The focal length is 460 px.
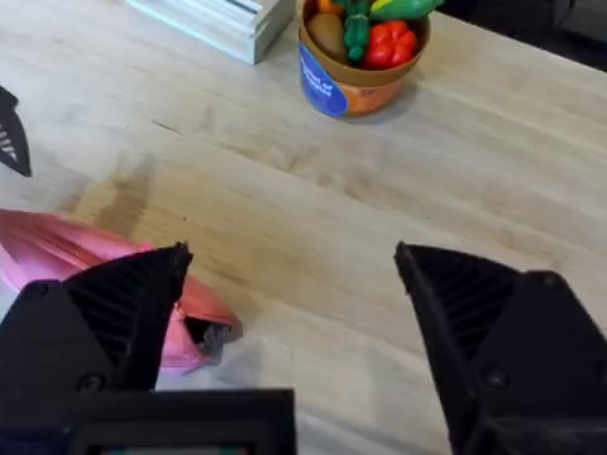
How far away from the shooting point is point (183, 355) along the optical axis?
38.9cm

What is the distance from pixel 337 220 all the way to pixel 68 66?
14.42 inches

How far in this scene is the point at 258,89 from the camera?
0.559m

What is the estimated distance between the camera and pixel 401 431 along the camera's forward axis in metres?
0.430

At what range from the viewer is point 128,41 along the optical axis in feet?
1.845

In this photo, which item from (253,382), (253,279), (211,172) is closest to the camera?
(253,382)

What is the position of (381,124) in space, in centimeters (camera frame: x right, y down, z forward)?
(9.4, -12.5, 56.1)

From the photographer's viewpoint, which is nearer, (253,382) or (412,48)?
(253,382)

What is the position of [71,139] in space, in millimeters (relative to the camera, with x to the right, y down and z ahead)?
(-256, -97, 500)

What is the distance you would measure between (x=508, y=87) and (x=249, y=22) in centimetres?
34.5

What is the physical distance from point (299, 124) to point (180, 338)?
0.945 feet

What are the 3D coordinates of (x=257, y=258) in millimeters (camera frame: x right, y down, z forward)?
(-48, 32, 476)

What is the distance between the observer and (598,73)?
2.104ft

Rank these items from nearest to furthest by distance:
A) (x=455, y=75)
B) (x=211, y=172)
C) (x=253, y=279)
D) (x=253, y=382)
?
(x=253, y=382)
(x=253, y=279)
(x=211, y=172)
(x=455, y=75)

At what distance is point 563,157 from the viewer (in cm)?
57.7

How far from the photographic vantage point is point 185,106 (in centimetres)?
53.6

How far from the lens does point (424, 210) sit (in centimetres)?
52.3

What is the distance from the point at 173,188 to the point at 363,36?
0.836 feet

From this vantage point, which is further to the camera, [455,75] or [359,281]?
[455,75]

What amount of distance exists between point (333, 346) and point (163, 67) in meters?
0.382

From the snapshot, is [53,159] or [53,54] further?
[53,54]

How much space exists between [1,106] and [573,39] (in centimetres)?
224.3

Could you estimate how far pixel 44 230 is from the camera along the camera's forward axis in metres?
0.373
